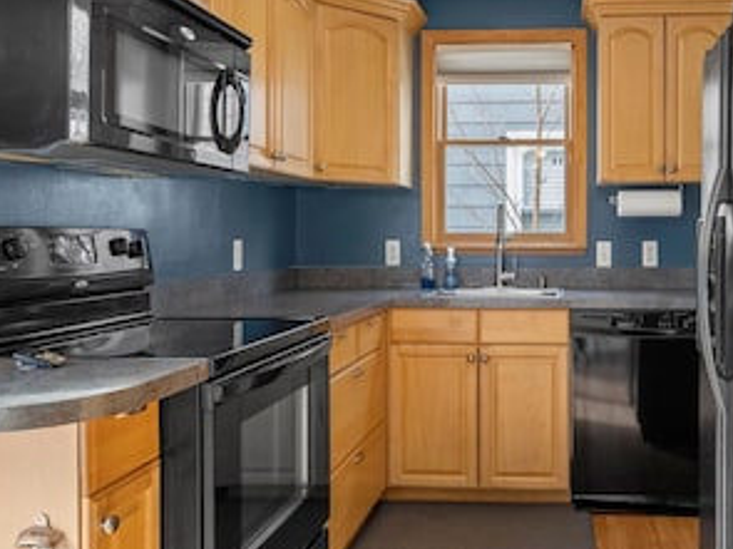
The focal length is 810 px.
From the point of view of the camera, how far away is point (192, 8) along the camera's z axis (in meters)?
2.12

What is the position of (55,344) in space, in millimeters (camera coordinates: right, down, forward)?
(-714, 161, 2128)

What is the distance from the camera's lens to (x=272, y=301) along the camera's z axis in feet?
11.1

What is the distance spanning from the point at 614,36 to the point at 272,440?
8.39ft

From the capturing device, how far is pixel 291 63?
3280 millimetres

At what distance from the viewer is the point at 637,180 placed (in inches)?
145

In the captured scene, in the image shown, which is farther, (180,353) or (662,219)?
(662,219)

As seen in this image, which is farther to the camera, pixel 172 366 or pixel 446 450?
pixel 446 450

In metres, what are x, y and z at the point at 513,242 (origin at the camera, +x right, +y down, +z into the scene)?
(0.75, -0.17, 4.08)

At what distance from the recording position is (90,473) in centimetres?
143

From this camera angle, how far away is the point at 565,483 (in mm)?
3462

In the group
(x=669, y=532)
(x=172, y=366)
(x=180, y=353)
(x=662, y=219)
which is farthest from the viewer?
(x=662, y=219)

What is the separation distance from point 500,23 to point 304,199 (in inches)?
53.1

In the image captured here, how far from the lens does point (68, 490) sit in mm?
1413

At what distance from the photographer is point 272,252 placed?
12.9ft

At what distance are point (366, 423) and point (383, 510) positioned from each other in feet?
1.66

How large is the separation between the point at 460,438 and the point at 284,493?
1.48 m

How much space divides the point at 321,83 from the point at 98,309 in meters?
1.64

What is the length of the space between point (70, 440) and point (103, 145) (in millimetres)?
681

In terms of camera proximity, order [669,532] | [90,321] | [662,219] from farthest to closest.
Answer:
1. [662,219]
2. [669,532]
3. [90,321]

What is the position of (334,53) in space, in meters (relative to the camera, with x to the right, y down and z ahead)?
(-0.13, -0.99, 3.71)

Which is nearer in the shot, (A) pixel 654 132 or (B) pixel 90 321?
(B) pixel 90 321

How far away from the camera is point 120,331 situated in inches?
93.1
